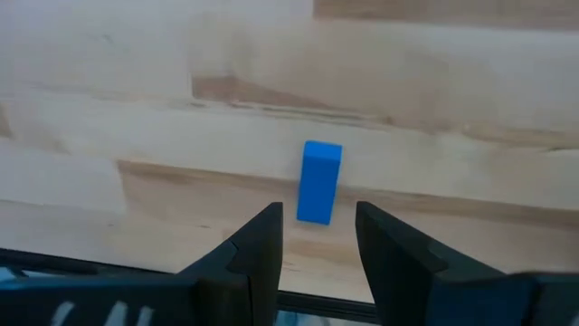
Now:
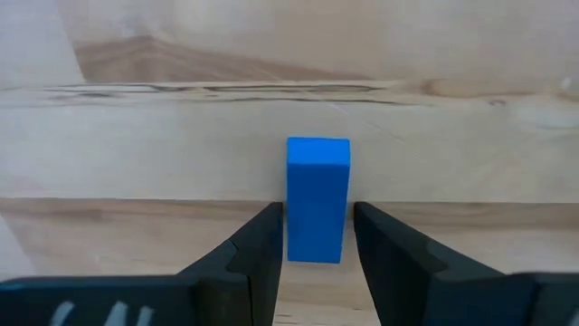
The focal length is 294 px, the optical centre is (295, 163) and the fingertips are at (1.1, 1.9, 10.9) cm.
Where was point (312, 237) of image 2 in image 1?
[313, 204]
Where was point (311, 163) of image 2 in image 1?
[318, 157]
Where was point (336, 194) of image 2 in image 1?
[330, 178]
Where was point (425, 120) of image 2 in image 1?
[388, 139]
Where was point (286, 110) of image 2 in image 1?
[306, 126]
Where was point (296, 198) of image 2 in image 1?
[306, 178]
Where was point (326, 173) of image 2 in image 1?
[326, 164]
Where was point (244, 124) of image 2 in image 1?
[280, 131]
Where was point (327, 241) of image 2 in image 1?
[322, 208]
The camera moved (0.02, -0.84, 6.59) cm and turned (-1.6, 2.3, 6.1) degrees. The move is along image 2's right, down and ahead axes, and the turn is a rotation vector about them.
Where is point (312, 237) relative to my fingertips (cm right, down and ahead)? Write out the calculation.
Match in image 1: (313, 204)
Lens distortion: small
With the camera's turn undone = (313, 204) rotated by (1.6, -2.3, -6.1) degrees = (305, 194)
Disparity in y = 194 - 237 = -43 px
Pixels from centre = 194 - 163 = 31 px
Depth = (focal length * move down - pixels from centre * move ahead) / disparity = (294 * (-0.84) - 31 * 6.59) / (-43) = (-246.96 - 204.29) / (-43) = -451.25 / (-43) = 10.5 cm
Right of the camera = (x - centre x) * depth / focal length = (312 - 295) * 10.5 / 294 = 0.6 cm
Down from the camera = (y - centre y) * depth / focal length = (237 - 163) * 10.5 / 294 = 2.6 cm
Offset = (right, down, depth) - fingertips = (0.6, 2.6, 10.5) - (1.1, 1.9, 10.9) = (-0.5, 0.7, -0.4) cm
Between the fingers? yes
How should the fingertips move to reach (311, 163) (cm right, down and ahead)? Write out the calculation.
Match in image 1: (318, 157)
Lens distortion: small
With the camera's turn undone = (318, 157) rotated by (1.6, -2.3, -6.1) degrees = (305, 147)
Disparity in y = 147 - 163 = -16 px
Pixels from centre = 147 - 163 = -16 px
Depth = (focal length * move down - pixels from centre * move ahead) / disparity = (294 * (-0.84) - (-16) * 6.59) / (-16) = (-246.96 - (-105.44)) / (-16) = -141.52 / (-16) = 8.8 cm
Right of the camera = (x - centre x) * depth / focal length = (311 - 295) * 8.8 / 294 = 0.5 cm
Down from the camera = (y - centre y) * depth / focal length = (163 - 163) * 8.8 / 294 = 0.0 cm
Offset = (right, down, depth) - fingertips = (0.5, 0.0, 8.8) - (1.1, 1.9, 10.9) = (-0.6, -1.9, -2.1) cm
Between the fingers? no
